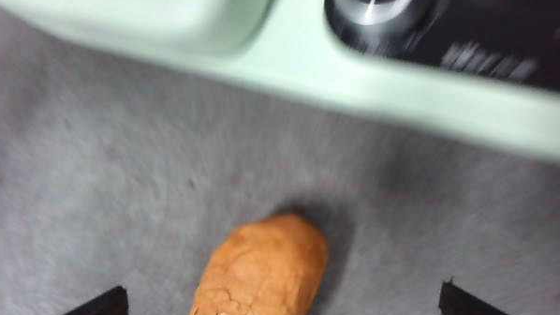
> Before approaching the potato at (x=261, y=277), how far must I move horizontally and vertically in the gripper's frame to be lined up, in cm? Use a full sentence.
To line the gripper up with the potato at (x=261, y=277) in its own frame, it should move 1.0 centimetres to the left and 3.0 centimetres down.
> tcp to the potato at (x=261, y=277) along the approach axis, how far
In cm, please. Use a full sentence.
Along where the gripper points, the separation between its tips and the potato at (x=261, y=277) is 6.0 centimetres.
